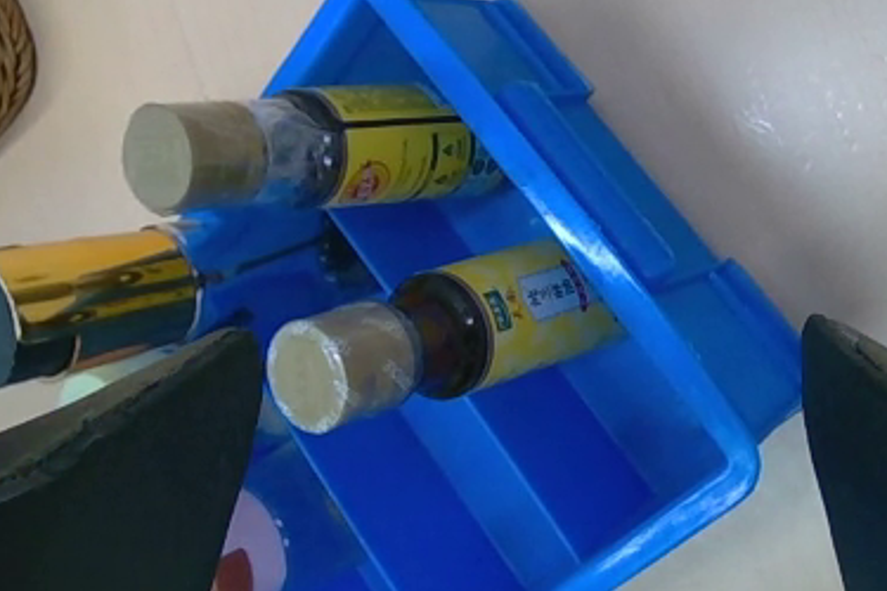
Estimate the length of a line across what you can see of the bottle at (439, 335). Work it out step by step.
Actual size ≈ 3.5 cm
Opposite edges: (420, 274), (458, 396)
Apparent size = sqrt((458 - 420)^2 + (396 - 274)^2) = 128 px
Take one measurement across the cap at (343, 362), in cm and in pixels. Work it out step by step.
Actual size ≈ 2.5 cm
Opposite edges: (327, 313), (360, 414)
Apparent size = sqrt((360 - 327)^2 + (414 - 313)^2) = 106 px
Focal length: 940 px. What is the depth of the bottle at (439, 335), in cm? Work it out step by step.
Distance = focal length * actual size / apparent size = 940 * 3.5 / 128 = 25.7 cm
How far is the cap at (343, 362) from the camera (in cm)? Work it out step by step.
Distance = focal length * actual size / apparent size = 940 * 2.5 / 106 = 22.2 cm
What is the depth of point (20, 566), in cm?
8.5
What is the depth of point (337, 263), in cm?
36.9
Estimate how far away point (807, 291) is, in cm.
31.6
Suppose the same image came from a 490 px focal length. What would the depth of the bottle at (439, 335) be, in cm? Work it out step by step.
Distance = focal length * actual size / apparent size = 490 * 3.5 / 128 = 13.4 cm
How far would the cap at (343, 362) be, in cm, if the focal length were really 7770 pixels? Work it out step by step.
Distance = focal length * actual size / apparent size = 7770 * 2.5 / 106 = 183.3 cm
